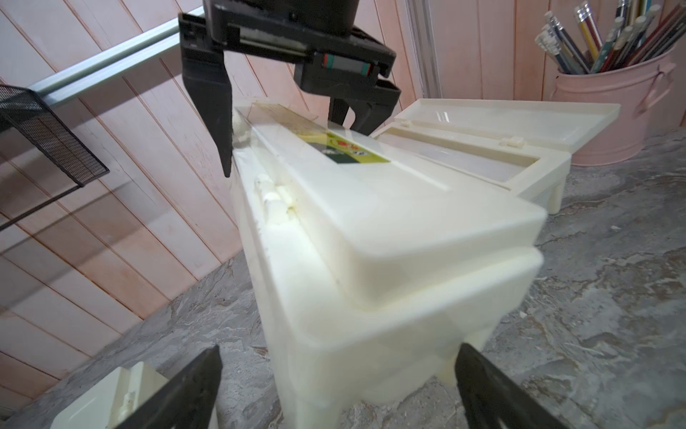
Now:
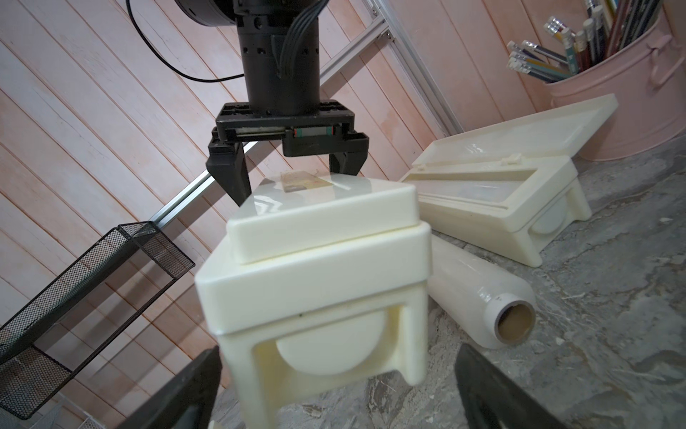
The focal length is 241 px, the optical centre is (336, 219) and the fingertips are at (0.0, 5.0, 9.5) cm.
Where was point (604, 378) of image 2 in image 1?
[557, 349]
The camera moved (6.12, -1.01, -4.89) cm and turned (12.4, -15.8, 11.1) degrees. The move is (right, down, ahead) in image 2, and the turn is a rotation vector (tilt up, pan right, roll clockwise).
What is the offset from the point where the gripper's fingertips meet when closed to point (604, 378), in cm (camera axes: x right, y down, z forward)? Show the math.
Same point in image 1: (557, 349)
Lens distortion: small
With the camera's turn undone = (557, 349) rotated by (-12.4, 15.8, -11.1) degrees = (848, 426)
Parallax in x = 848 − 604 = 244 px
Pixels from centre = 848 − 336 = 512 px
Depth = (focal length × move right − pixels from centre × move ahead) ÷ parallax = (241 × 6.12 − 512 × (-4.89)) ÷ 244 = (1474.92 − (-2503.68)) ÷ 244 = 3978.6 ÷ 244 = 16.3 cm
Right of the camera ≈ 18.2 cm
Down from the camera ≈ 10.1 cm
From the fingertips = (right, down, depth) − fingertips = (18.2, 10.1, 16.3) − (0.0, 5.0, 9.5) = (18.2, 5.1, 6.8) cm
Between the fingers? no
